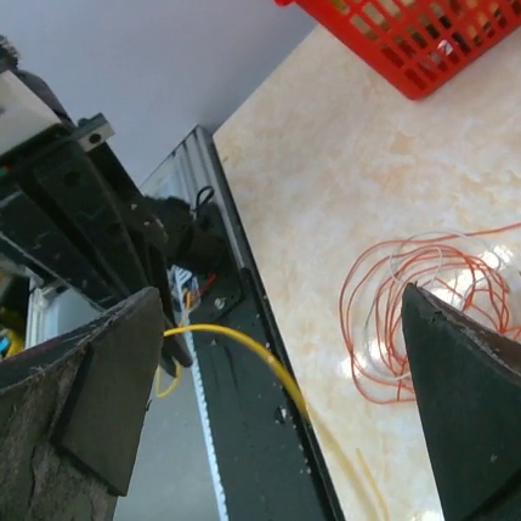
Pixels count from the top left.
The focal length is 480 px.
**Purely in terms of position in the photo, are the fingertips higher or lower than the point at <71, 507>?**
higher

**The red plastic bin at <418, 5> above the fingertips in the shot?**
yes

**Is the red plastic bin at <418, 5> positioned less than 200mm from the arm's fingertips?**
no

